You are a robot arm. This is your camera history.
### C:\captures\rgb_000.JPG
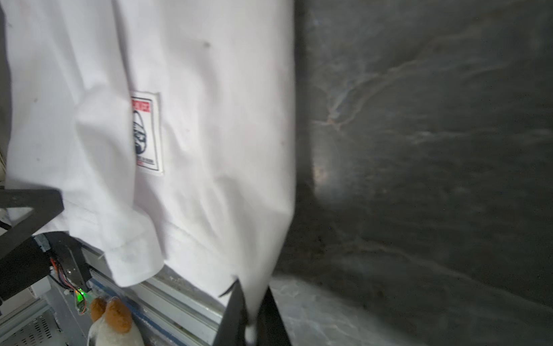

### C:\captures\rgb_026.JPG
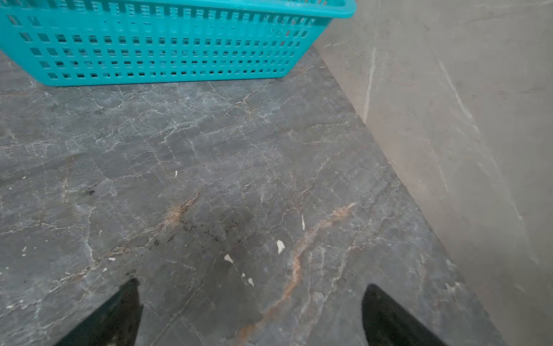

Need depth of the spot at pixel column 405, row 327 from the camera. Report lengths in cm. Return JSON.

{"answer_cm": 7.4}

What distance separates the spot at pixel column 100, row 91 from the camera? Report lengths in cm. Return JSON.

{"answer_cm": 21.1}

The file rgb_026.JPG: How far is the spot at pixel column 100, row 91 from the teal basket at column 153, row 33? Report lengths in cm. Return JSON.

{"answer_cm": 8.9}

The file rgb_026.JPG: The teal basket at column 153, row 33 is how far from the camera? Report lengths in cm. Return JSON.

{"answer_cm": 17.9}

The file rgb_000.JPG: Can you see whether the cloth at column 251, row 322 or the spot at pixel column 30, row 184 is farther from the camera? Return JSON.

{"answer": "spot at pixel column 30, row 184"}

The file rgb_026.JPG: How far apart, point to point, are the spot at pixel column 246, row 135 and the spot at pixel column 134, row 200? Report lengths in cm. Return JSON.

{"answer_cm": 12.5}

